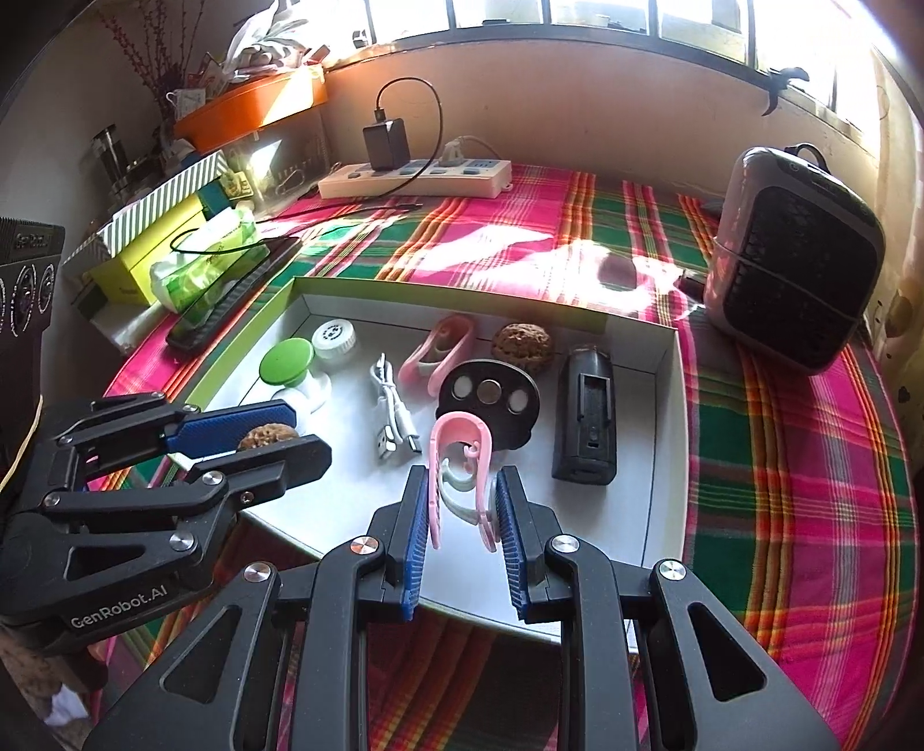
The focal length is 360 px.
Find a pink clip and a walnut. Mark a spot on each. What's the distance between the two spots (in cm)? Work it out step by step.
Pink clip: at (447, 345), depth ≈ 19.4 cm
Walnut: at (524, 345), depth ≈ 16.8 cm
Offset in the image plane ≈ 3.8 cm
Depth offset = 19.4 - 16.8 = 2.6 cm
Distance = sqrt(offset in the image plane^2 + depth offset^2) = sqrt(3.8^2 + 2.6^2) = 4.6 cm
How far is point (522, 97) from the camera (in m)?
0.363
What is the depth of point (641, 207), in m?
0.323
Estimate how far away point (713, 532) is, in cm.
12.3
